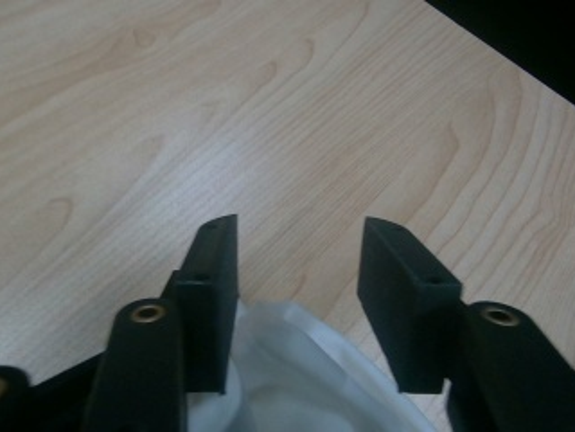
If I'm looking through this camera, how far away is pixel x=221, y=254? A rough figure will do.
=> 3 inches.
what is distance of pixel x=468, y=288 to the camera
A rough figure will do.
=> 7 inches.
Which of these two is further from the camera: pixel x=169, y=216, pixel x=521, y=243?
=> Pixel x=521, y=243.
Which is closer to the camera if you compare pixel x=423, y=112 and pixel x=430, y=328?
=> Pixel x=430, y=328.
